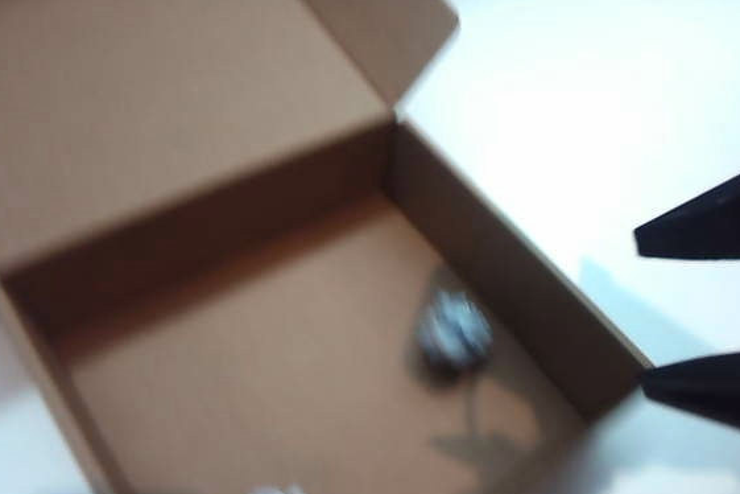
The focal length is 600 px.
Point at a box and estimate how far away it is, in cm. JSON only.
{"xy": [216, 231], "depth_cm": 29.8}
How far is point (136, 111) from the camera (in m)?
0.28
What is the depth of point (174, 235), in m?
0.28
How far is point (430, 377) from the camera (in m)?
0.31
